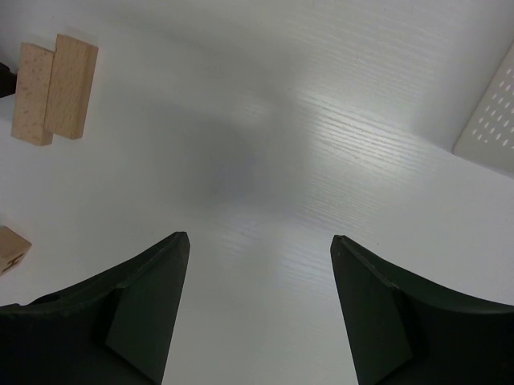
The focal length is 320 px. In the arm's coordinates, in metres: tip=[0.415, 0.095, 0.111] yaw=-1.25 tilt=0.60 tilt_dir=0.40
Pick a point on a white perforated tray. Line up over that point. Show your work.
White perforated tray: pixel (486, 140)
Going straight down, the gripper lands at: (266, 184)
Gap right in the image ~ 0.169 m
Gap up in the image ~ 0.037 m
Image right, in the arm's axes = (cos(yaw), sin(yaw)) = (cos(-1.25), sin(-1.25)) = (0.315, -0.949)
Image up, in the arm's axes = (-sin(yaw), cos(yaw)) = (0.949, 0.315)
Move = gap right * image right + gap up * image up = 0.169 * (0.315, -0.949) + 0.037 * (0.949, 0.315) = (0.088, -0.149) m
New position = tip + move = (0.415, 0.095) + (0.088, -0.149) = (0.503, -0.054) m
Length of the move = sqrt(0.088**2 + (-0.149)**2) = 0.173 m
Already lined up (within 0.02 m)? 0.173 >= 0.02, so no
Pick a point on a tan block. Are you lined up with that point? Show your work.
Tan block: pixel (75, 55)
Going straight down, the gripper lands at: (266, 184)
Gap right in the image ~ -0.143 m
Gap up in the image ~ 0.102 m
Image right, in the arm's axes = (cos(yaw), sin(yaw)) = (cos(-1.25), sin(-1.25)) = (0.315, -0.949)
Image up, in the arm's axes = (-sin(yaw), cos(yaw)) = (0.949, 0.315)
Move = gap right * image right + gap up * image up = -0.143 * (0.315, -0.949) + 0.102 * (0.949, 0.315) = (0.052, 0.168) m
New position = tip + move = (0.415, 0.095) + (0.052, 0.168) = (0.467, 0.263) m
Length of the move = sqrt(0.052**2 + 0.168**2) = 0.176 m
Lined up (within 0.02 m)? 0.176 >= 0.02, so no
